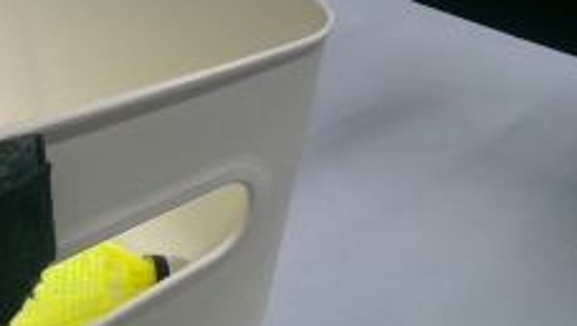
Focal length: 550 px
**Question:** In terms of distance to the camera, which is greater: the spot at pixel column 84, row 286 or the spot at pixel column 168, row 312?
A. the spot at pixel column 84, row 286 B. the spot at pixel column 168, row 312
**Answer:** A

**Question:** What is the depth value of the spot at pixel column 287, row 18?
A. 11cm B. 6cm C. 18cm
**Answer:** C

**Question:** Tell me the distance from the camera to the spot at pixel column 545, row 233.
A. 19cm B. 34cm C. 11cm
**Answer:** B

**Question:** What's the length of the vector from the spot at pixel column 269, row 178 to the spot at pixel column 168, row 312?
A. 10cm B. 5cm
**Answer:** B

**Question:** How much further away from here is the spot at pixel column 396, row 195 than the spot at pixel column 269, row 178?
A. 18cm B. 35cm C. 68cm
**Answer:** A

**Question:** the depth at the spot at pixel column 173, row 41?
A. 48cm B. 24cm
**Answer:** B

